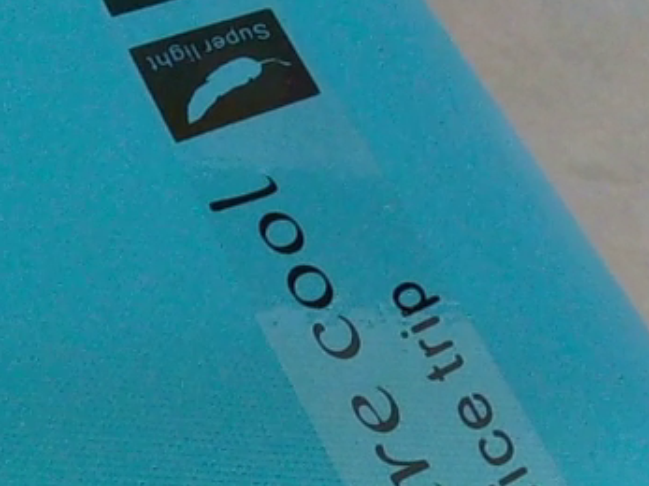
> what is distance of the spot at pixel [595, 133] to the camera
About 431mm
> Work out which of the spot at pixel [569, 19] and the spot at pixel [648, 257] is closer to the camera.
The spot at pixel [648, 257]
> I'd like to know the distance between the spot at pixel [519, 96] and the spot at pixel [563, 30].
About 69mm
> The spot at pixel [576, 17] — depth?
About 478mm
